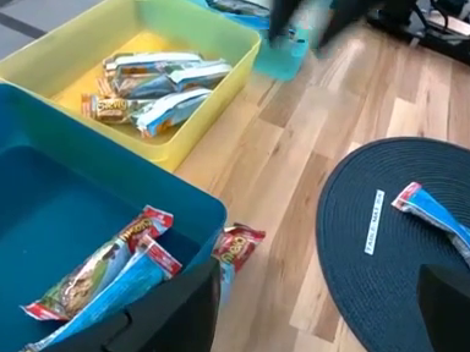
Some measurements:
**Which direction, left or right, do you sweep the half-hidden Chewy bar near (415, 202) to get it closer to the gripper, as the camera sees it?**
left

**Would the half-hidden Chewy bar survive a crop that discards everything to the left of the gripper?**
yes

